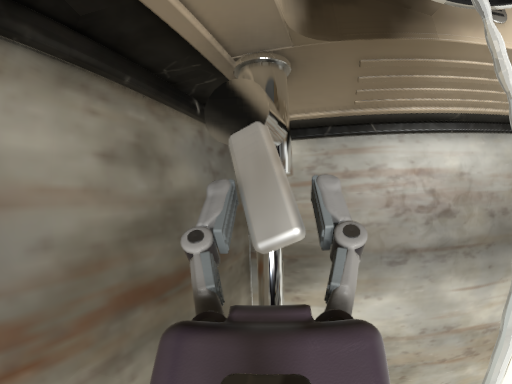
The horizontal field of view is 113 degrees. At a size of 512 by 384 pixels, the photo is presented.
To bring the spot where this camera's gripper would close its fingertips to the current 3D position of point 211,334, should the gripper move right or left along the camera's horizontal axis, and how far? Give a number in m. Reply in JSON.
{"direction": "left", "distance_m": 0.019}

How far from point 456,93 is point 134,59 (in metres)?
0.330

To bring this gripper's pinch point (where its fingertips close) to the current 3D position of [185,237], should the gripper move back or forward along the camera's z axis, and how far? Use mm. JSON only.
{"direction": "back", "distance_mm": 24}

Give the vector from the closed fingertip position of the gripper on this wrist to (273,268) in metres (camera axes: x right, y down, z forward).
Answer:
(0.005, 0.052, 0.068)

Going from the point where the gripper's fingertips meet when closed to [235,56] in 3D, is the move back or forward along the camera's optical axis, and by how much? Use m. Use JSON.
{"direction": "forward", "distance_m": 0.063}

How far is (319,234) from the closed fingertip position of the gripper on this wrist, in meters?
0.027

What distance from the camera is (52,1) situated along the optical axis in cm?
8.7

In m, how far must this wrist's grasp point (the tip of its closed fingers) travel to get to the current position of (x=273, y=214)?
0.010

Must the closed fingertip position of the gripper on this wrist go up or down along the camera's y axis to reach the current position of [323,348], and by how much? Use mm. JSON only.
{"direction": "down", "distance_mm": 30}

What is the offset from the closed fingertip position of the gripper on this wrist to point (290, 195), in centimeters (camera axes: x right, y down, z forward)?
(0.7, -0.3, -0.6)

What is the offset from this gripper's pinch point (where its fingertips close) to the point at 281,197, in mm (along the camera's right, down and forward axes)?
(3, -2, -7)

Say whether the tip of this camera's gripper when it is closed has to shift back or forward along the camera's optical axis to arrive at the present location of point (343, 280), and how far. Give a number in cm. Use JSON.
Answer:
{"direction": "back", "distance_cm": 4.4}

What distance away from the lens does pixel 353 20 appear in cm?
15.6

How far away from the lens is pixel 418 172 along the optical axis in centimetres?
37.9

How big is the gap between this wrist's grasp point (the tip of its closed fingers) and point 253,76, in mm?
112

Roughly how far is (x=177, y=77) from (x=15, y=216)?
18.2 centimetres

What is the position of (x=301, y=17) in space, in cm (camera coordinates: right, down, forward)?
(3.3, -12.6, 15.6)

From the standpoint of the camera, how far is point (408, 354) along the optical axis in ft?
1.214

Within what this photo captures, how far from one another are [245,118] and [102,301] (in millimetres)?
164

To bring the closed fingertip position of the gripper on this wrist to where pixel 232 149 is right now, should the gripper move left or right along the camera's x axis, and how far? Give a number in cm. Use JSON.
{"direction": "left", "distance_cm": 2.1}
